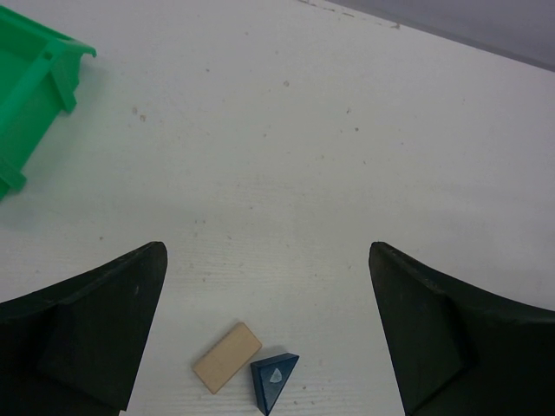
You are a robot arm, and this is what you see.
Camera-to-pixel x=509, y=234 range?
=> 0.485 m
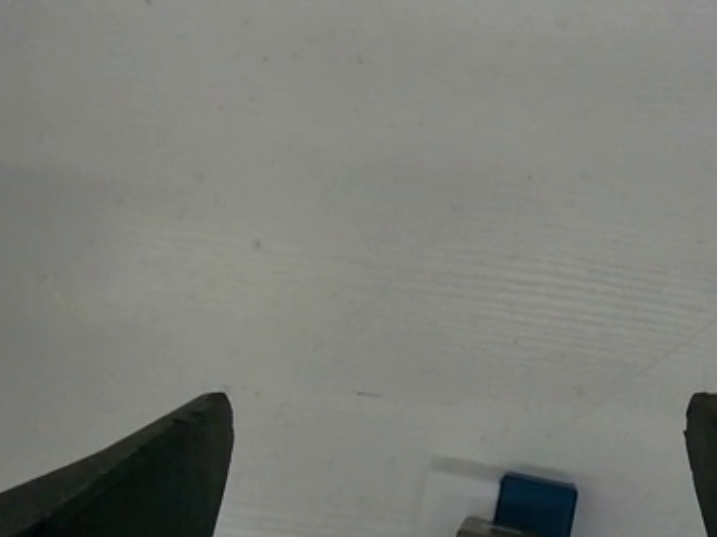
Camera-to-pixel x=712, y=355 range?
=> 0.285 m
